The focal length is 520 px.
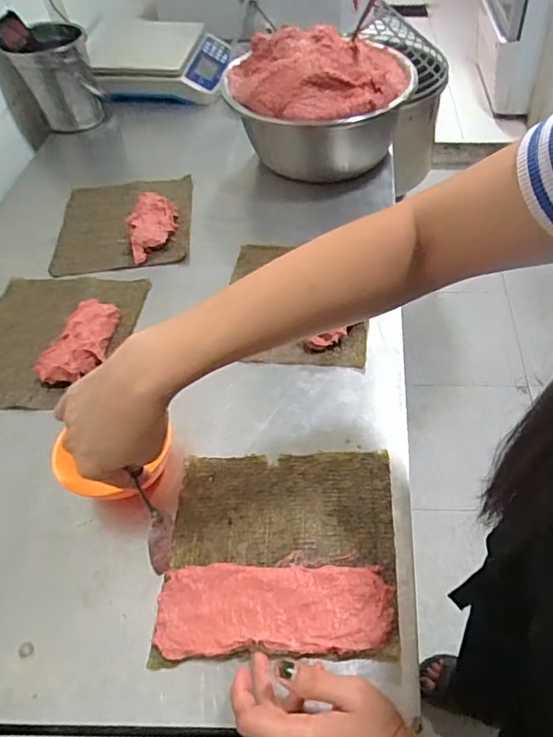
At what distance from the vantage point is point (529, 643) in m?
0.97

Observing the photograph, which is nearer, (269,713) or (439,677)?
(269,713)

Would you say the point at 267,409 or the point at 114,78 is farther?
the point at 114,78

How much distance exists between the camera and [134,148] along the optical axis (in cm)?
100.0

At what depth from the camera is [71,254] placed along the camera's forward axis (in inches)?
29.71

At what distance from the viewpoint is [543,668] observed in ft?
3.10

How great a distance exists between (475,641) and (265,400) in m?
0.81

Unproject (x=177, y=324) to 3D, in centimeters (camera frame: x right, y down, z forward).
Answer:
(-6.1, -2.8, 34.9)

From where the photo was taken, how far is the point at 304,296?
13.61 inches

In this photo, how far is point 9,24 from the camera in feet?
3.02

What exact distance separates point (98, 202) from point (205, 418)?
1.482ft

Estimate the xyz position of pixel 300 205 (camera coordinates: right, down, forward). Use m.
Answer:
(0.042, -0.245, 0.780)

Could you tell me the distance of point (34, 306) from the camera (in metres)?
0.71

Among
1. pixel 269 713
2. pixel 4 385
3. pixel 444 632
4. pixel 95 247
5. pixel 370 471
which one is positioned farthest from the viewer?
pixel 444 632

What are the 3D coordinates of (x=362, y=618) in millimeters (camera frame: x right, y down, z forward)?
(72, 204, 412)

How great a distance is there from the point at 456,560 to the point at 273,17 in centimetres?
140.3

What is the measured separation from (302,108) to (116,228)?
31.3 centimetres

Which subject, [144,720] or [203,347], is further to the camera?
[144,720]

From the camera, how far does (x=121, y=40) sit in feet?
3.40

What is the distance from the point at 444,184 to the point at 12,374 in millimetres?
527

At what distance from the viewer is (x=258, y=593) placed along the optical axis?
1.426ft

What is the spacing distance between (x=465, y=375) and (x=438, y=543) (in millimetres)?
514

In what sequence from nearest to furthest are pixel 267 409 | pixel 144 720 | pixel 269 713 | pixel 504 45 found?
pixel 269 713 → pixel 144 720 → pixel 267 409 → pixel 504 45
